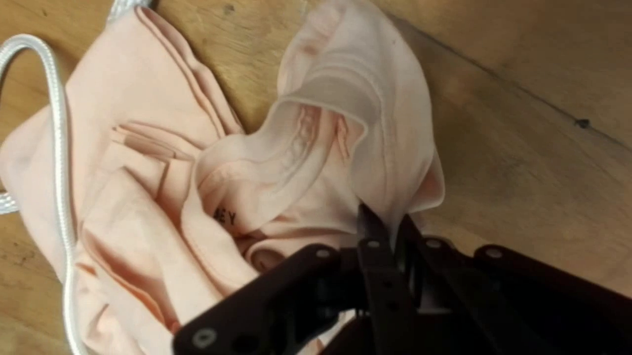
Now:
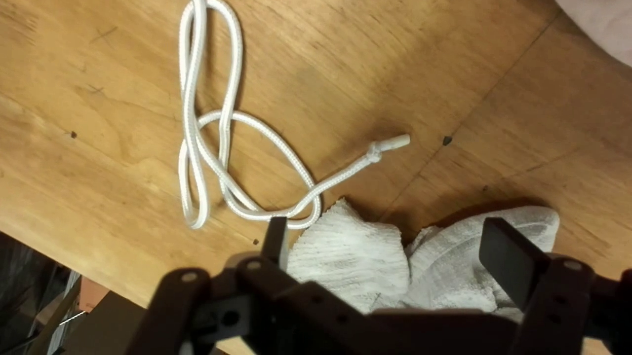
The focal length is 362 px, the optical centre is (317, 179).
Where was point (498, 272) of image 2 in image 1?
on the gripper
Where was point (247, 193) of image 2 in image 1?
out of view
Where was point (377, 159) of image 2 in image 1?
out of view
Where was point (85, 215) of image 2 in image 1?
out of view
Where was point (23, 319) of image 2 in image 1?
out of view
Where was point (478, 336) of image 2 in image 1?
on the gripper
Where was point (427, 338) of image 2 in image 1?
on the gripper
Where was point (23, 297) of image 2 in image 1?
out of view
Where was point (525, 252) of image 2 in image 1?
on the gripper
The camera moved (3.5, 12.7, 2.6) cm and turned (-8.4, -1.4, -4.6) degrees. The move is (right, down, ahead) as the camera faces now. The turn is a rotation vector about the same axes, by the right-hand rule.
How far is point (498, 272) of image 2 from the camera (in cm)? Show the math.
Match in image 1: it moves with the camera, so can't triangulate
Depth ≈ 14.5 cm
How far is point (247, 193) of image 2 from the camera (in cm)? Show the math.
Match in image 1: out of view, so can't triangulate
Depth ≈ 26.9 cm
